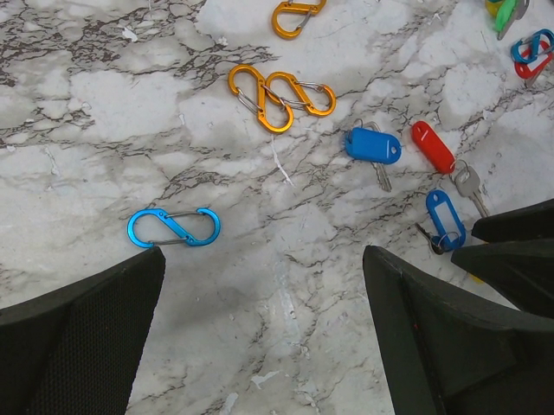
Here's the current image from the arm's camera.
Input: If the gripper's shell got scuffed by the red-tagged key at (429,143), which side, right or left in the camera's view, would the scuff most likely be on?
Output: Right.
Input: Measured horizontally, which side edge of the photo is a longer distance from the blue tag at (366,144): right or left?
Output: Left.
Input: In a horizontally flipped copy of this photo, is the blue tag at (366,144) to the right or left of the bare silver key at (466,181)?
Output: Right.
